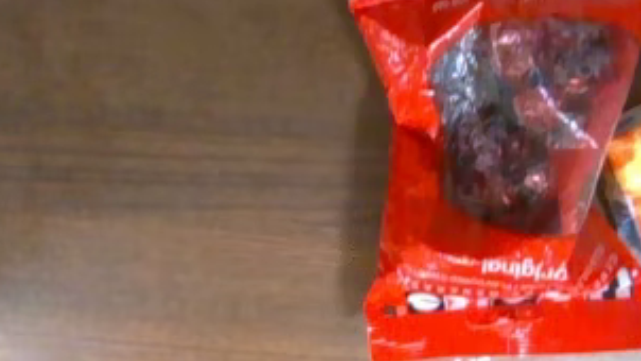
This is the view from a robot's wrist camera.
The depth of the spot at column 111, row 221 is 11.4 in.
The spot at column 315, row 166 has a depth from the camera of 11.2 in.
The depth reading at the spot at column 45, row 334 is 11.9 in.
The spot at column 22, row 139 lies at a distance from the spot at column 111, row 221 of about 1.9 in.
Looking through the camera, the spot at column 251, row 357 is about 12.0 in away.
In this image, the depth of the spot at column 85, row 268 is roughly 11.6 in.
